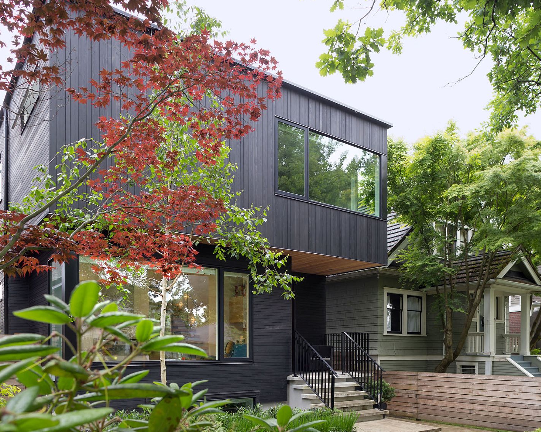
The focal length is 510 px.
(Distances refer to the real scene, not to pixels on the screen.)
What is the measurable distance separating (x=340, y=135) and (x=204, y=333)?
5.39 m

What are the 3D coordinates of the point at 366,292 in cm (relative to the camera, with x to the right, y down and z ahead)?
(278, 222, 1481)

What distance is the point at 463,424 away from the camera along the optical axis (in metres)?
10.6

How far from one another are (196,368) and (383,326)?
6.74 m

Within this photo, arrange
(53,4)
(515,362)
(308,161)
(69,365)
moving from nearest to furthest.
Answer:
(69,365)
(53,4)
(308,161)
(515,362)

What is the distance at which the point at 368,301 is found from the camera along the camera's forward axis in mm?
14682

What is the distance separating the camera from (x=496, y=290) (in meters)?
14.9

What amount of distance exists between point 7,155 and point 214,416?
7915mm

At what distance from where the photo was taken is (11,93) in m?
5.46

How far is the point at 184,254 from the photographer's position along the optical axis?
6440mm

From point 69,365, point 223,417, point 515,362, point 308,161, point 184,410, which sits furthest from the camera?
point 515,362

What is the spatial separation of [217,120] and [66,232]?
2.10 meters

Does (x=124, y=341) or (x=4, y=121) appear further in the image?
(x=4, y=121)

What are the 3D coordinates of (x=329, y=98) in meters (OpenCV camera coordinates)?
(1.33, -2.63, 11.37)

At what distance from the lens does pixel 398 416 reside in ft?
38.0

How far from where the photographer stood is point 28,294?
35.7ft

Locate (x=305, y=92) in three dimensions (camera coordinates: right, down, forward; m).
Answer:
(0.76, -2.68, 10.99)

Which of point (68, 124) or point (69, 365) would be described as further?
point (68, 124)

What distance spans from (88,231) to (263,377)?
6.27 meters

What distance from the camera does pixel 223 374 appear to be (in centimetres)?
999

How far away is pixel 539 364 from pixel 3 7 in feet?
49.6

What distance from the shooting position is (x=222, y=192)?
7211 mm

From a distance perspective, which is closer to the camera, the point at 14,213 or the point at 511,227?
the point at 14,213
